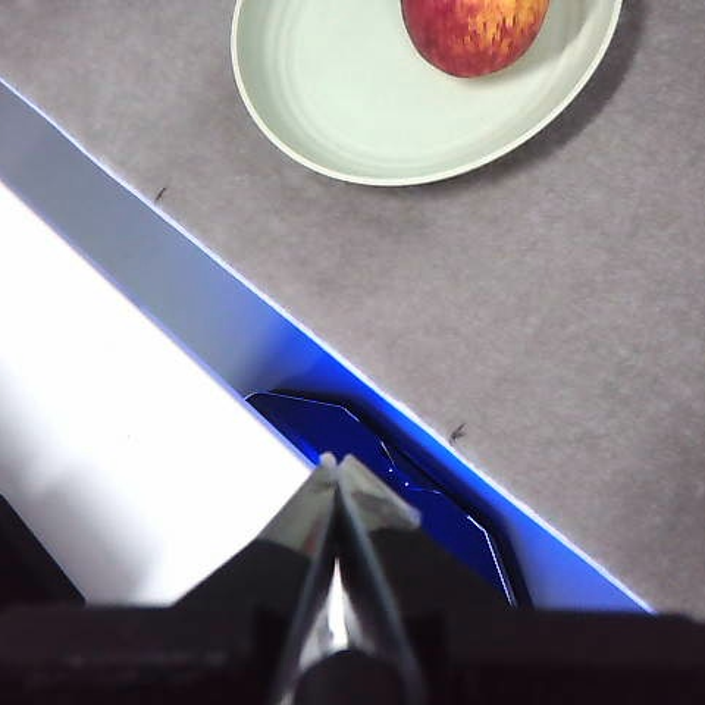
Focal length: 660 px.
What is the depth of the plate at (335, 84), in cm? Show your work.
Physical size ≈ 17.3 cm
Edge pixels: (240, 93), (577, 93)
Apparent size = 577 − 240 = 337 px
Distance from the camera = focal length × physical size ÷ apparent size = 660 × 17.3 ÷ 337 = 33.9 cm
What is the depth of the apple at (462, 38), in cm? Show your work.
Physical size ≈ 5.7 cm
Edge pixels: (411, 38), (533, 38)
Apparent size = 533 − 411 = 122 px
Distance from the camera = focal length × physical size ÷ apparent size = 660 × 5.7 ÷ 122 = 30.8 cm
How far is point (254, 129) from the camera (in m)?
0.381
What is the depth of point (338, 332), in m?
0.340
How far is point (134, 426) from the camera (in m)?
0.361
